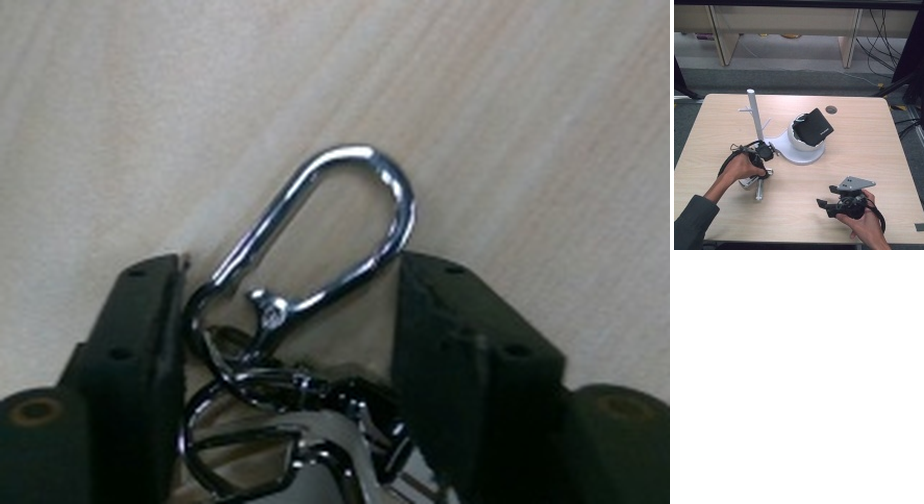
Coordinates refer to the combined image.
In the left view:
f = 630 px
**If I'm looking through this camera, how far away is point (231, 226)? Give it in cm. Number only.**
11.0

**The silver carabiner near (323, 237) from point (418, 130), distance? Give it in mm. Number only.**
24

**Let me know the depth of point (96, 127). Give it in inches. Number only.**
4.2

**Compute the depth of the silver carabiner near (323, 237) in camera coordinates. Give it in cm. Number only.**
11.1

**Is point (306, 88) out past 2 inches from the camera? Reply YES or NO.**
YES

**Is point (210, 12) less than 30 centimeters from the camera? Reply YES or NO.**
YES

